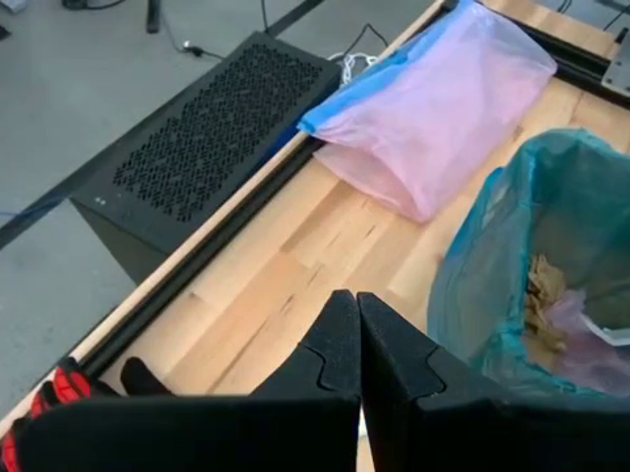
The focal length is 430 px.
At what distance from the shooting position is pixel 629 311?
14.88 inches

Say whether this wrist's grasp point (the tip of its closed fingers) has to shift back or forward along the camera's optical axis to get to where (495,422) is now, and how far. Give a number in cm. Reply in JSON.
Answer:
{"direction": "back", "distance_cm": 7.0}

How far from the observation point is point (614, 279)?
36.7cm

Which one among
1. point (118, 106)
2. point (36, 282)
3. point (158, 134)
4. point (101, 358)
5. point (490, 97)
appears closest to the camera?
point (101, 358)

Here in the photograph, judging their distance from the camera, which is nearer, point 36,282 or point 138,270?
point 138,270

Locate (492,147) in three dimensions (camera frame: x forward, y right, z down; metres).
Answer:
(0.599, 0.253, -0.126)

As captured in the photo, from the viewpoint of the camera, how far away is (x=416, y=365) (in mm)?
67

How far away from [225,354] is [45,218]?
4.214 ft

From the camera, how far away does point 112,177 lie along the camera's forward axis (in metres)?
0.804

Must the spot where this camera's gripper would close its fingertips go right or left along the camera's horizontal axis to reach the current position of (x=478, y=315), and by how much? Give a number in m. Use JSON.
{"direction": "right", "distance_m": 0.091}

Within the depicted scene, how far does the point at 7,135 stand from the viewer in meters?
1.616

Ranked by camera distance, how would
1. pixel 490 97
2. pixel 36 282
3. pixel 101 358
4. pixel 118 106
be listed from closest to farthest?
pixel 101 358, pixel 490 97, pixel 36 282, pixel 118 106

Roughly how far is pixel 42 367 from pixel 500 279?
1.307m

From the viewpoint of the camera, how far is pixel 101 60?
1860 millimetres

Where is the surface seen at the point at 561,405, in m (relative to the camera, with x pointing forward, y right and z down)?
(0.035, 0.021, 0.014)

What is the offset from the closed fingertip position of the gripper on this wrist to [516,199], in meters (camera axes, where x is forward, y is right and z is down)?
(0.177, 0.125, -0.045)

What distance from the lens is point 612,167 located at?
11.97 inches

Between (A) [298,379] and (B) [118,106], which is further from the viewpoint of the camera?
(B) [118,106]

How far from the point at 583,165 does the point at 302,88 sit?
0.725m

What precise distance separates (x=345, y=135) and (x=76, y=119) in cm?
150.9

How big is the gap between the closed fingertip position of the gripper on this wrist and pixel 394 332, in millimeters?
30

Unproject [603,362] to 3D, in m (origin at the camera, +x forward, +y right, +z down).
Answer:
(0.372, 0.259, 0.114)

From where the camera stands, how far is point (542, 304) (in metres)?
0.360

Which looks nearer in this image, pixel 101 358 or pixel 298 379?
pixel 298 379

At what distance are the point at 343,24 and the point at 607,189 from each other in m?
2.029

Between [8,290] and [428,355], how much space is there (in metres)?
1.551

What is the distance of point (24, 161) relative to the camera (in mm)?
1557
